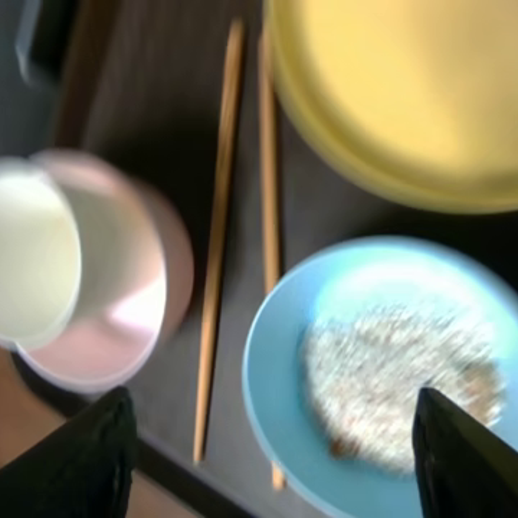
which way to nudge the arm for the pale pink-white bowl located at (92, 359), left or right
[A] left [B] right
A

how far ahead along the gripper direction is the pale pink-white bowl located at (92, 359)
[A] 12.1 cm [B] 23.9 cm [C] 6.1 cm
A

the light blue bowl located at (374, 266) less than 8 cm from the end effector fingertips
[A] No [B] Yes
A

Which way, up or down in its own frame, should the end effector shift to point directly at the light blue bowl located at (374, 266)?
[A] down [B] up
A

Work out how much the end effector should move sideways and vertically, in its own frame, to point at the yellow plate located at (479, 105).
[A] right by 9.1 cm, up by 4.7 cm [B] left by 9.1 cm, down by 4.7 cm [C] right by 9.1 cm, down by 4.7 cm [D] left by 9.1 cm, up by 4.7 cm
A

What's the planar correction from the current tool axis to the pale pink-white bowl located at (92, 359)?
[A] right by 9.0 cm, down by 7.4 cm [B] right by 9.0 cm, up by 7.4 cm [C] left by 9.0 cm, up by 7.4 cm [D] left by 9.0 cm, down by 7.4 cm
D

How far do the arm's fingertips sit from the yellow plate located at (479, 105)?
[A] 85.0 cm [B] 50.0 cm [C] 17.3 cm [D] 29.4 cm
C

